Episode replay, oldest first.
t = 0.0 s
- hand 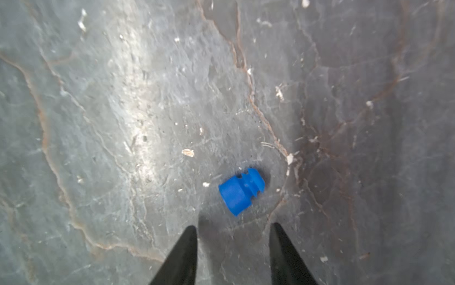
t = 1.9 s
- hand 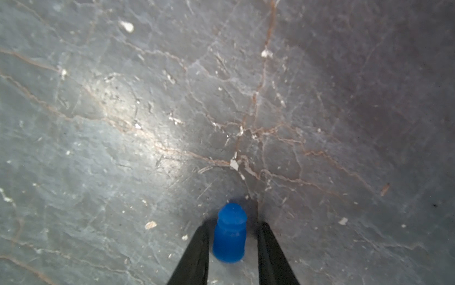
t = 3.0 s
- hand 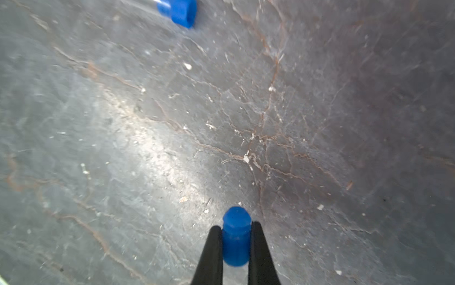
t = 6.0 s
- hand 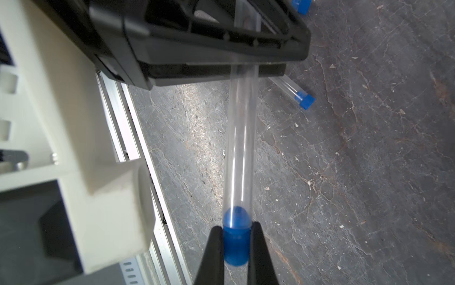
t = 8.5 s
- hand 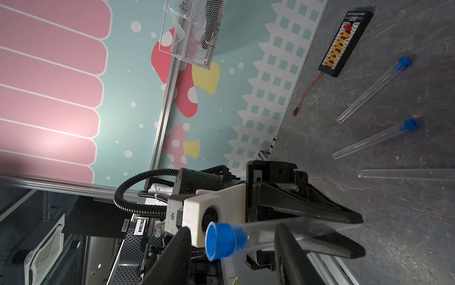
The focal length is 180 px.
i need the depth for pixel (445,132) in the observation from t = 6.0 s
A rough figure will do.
20 centimeters
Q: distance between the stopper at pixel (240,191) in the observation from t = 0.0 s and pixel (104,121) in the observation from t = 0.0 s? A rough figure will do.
8 centimeters
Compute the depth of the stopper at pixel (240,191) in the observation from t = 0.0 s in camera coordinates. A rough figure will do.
10 centimeters
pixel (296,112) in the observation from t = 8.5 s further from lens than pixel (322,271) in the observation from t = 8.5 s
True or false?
true
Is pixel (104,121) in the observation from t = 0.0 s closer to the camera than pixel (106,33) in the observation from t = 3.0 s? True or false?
true
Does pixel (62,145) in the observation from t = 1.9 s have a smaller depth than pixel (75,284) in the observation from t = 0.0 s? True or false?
true
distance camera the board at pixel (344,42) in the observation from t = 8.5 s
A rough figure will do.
45 centimeters
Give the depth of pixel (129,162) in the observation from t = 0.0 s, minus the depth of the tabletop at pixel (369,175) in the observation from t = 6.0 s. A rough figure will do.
-12 centimeters
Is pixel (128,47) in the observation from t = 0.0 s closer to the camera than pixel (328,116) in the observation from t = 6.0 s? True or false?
true
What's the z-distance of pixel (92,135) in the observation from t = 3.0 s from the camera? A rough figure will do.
13 centimeters
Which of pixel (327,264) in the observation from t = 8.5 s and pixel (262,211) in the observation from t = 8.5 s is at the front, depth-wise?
pixel (262,211) in the observation from t = 8.5 s
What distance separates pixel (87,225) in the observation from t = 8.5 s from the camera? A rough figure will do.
77 centimeters
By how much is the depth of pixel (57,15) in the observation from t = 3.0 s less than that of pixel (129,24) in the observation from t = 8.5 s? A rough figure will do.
44 centimeters
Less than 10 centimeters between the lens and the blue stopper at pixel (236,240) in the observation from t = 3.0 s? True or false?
true
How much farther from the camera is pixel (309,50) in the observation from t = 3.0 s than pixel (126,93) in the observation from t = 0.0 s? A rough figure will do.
3 centimeters
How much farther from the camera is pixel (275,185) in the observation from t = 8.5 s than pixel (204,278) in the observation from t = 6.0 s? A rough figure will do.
11 centimeters
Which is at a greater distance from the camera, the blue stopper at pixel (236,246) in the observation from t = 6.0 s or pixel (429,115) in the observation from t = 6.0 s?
pixel (429,115) in the observation from t = 6.0 s
